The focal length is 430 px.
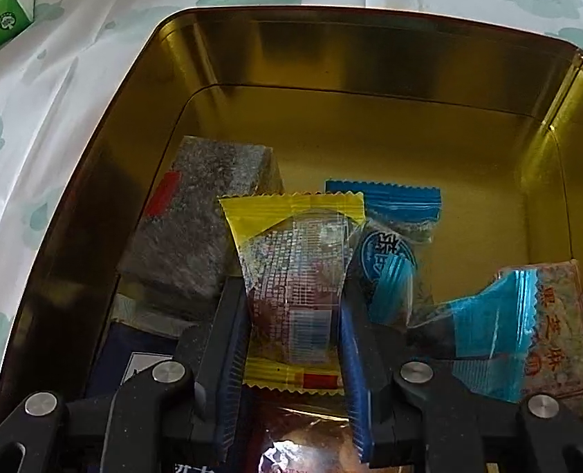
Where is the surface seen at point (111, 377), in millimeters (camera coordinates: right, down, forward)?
(-54, 44, 116)

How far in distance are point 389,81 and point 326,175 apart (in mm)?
49

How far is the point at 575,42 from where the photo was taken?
189 mm

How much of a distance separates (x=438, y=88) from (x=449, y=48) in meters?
0.024

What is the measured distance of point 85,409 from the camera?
0.241 ft

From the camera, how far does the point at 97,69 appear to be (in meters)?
0.215

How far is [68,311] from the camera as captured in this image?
0.411ft

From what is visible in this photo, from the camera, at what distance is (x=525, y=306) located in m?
0.103

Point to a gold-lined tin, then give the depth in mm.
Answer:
[366,61], 161 mm

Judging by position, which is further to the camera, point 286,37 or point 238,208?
point 286,37

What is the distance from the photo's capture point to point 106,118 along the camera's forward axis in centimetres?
13.2

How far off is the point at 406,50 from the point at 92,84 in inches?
6.66

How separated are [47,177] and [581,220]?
0.240 m

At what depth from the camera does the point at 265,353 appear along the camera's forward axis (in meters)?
0.113

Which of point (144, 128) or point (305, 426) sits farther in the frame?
point (144, 128)

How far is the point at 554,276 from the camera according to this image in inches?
4.60

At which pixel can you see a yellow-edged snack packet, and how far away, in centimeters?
[294, 261], 11.4 centimeters

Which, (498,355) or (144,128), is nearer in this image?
(498,355)

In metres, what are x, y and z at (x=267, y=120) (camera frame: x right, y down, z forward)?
(-0.011, -0.052, 0.185)
